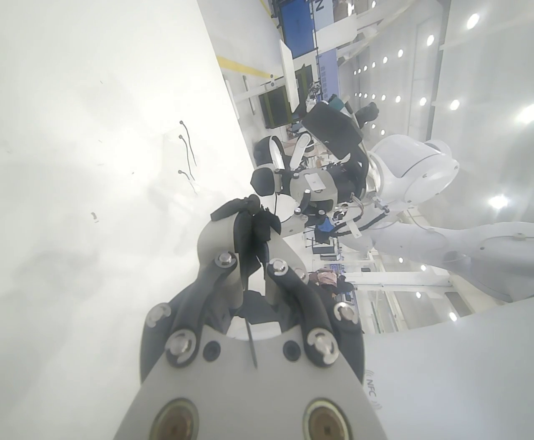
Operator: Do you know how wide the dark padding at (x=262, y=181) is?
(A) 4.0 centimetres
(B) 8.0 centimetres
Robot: (A)
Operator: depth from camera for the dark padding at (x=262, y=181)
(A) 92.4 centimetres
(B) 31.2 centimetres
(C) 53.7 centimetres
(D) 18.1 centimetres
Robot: (B)
